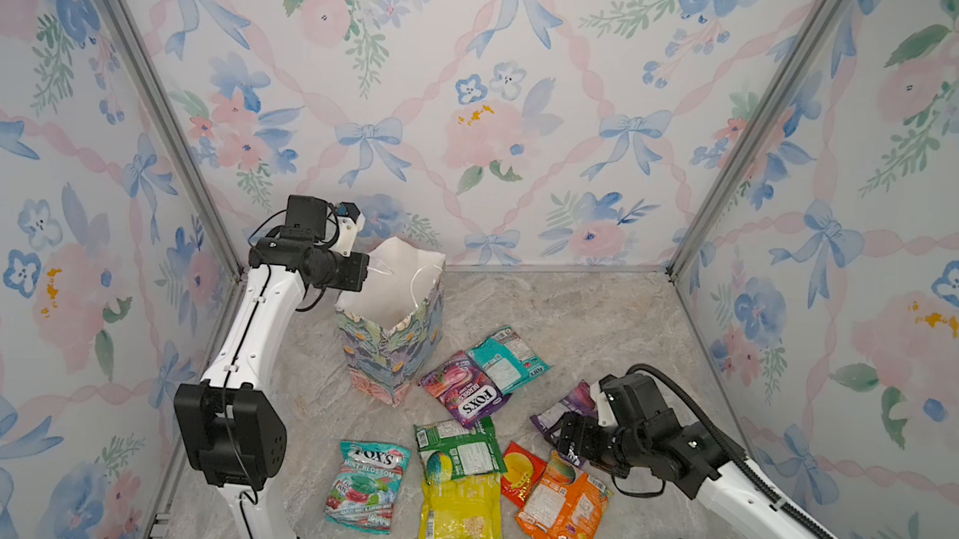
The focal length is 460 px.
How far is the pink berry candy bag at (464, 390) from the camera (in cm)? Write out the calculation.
Real size ≈ 12.4 cm
Edge pixels: (444, 409), (483, 370)
Size in pixels = sqrt((483 - 444)^2 + (409 - 370)^2) = 55 px
Distance = focal length * real size / size in pixels = 460 * 12.4 / 55 = 103.7 cm
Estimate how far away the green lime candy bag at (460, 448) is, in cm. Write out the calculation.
Real size ≈ 16.3 cm
Edge pixels: (419, 454), (500, 443)
Size in pixels = sqrt((500 - 419)^2 + (454 - 443)^2) = 82 px
Distance = focal length * real size / size in pixels = 460 * 16.3 / 82 = 91.4 cm
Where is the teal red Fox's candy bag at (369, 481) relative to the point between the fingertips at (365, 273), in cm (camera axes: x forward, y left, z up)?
-3.4, -1.1, -38.4
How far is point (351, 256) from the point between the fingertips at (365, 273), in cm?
10.5
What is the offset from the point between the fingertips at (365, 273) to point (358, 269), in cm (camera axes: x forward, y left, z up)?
-10.9, -0.3, -0.4
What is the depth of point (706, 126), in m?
0.964
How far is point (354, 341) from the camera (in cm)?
83.2
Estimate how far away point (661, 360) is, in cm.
105.7
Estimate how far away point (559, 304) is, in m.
1.161
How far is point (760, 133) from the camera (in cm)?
93.5
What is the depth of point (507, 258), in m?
1.250
